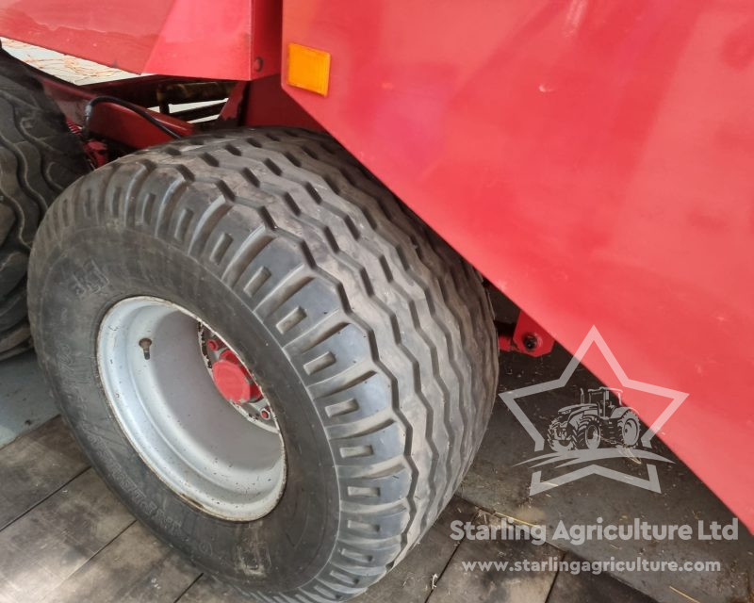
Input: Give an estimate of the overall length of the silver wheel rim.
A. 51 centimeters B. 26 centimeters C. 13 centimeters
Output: A
